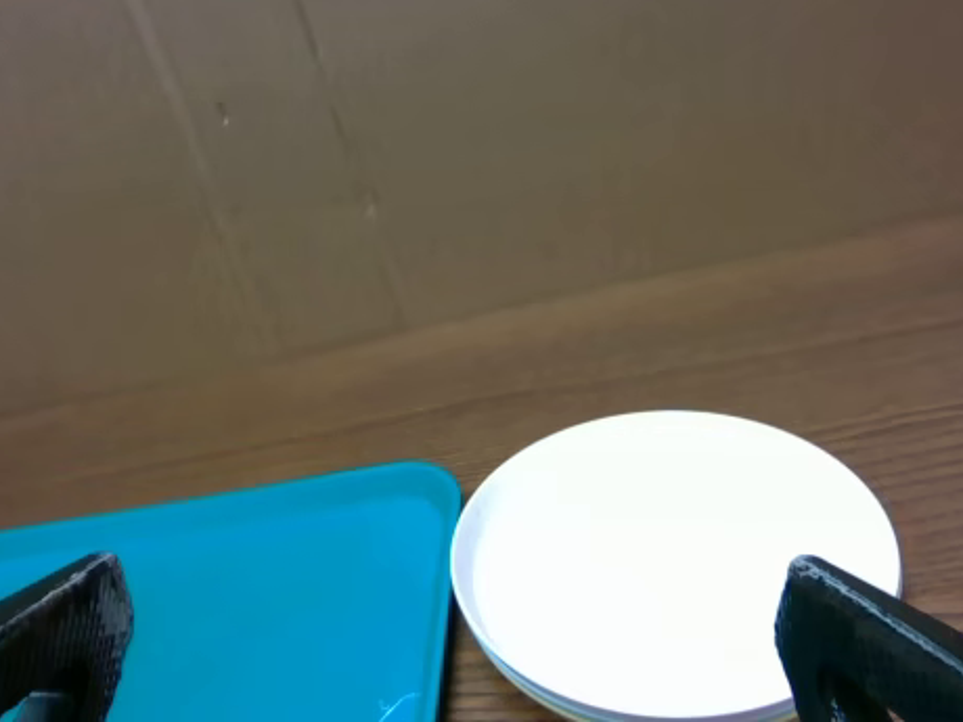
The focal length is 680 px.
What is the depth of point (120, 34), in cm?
58.8
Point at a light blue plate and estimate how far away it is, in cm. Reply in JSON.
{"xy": [285, 574], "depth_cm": 39.2}
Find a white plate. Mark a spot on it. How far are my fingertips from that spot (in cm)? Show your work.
Where the fingertips would meet: pixel (448, 592), depth ≈ 9.5 cm
White plate: pixel (635, 530), depth ≈ 33.9 cm
Forward = object depth - fingertip depth = 33.9 - 9.5 = 24.4 cm
Right of the fingertips ≈ 9.3 cm
Down from the fingertips ≈ 5.9 cm
Distance = √(forward² + right² + down²) = √(24.4² + 9.3² + 5.9²) = 26.8 cm
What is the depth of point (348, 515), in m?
0.42
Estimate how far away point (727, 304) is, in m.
0.53
